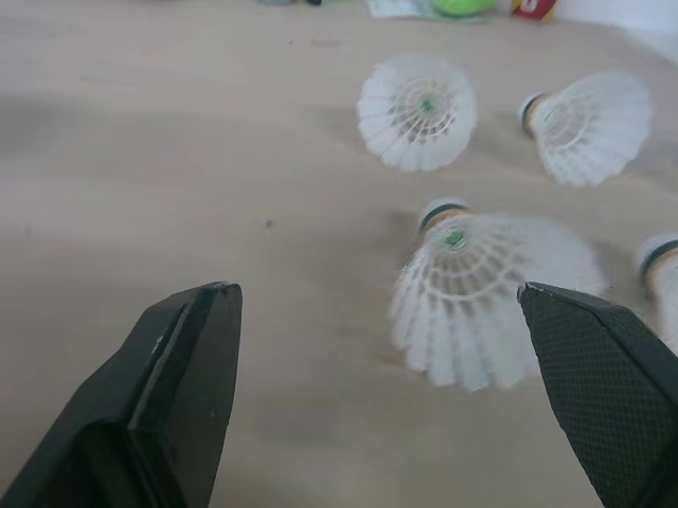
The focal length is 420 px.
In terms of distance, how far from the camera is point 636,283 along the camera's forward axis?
0.625 feet

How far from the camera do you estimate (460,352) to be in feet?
0.494

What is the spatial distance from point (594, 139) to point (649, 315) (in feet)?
0.385

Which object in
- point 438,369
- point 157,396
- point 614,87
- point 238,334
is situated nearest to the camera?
point 157,396

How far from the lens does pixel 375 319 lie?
16.4 cm

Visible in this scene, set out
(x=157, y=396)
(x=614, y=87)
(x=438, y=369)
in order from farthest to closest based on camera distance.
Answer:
(x=614, y=87) > (x=438, y=369) > (x=157, y=396)

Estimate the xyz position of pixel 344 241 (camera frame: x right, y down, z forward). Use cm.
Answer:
(0.2, -0.6, 19.5)

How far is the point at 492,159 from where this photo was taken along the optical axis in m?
0.273

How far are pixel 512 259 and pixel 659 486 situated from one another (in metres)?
0.114

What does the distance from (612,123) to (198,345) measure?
0.267 m

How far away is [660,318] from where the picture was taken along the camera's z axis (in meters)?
0.174

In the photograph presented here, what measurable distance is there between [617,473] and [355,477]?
61mm

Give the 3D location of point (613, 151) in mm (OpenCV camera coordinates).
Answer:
(157, -59, 238)

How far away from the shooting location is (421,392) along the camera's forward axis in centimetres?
13.9

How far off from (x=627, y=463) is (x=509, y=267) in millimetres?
106

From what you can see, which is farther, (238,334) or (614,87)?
(614,87)

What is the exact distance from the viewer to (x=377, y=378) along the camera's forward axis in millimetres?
142

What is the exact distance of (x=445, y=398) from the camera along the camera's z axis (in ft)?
0.446

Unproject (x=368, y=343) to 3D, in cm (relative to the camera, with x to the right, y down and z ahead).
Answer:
(1.0, 3.3, 15.4)

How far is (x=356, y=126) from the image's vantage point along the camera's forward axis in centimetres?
28.3

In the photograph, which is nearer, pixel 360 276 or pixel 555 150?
pixel 360 276

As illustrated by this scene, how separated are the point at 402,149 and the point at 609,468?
0.201 m

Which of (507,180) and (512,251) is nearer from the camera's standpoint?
(512,251)
